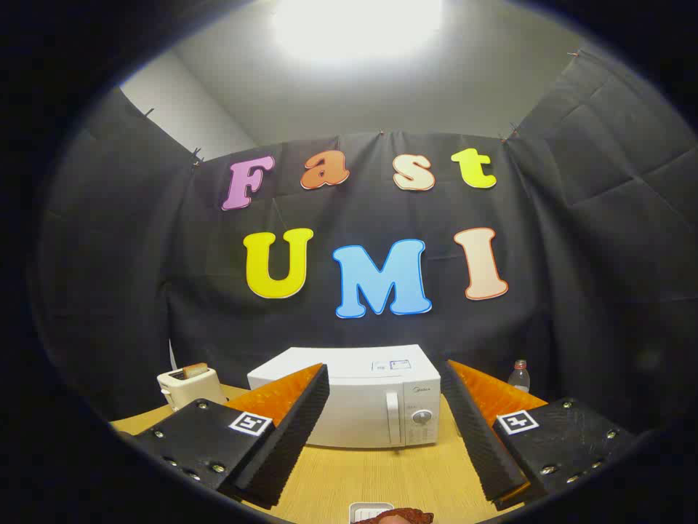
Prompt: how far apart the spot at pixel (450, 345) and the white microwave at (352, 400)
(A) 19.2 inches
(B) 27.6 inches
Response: A

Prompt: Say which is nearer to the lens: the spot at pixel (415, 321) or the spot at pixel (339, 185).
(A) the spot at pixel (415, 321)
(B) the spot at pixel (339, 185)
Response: A

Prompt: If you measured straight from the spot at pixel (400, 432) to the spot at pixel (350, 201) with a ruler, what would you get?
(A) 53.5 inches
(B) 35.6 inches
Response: B

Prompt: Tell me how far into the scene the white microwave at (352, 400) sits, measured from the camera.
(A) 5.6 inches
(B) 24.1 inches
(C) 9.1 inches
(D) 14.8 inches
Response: D

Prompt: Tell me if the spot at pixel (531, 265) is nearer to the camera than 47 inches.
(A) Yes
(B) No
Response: A

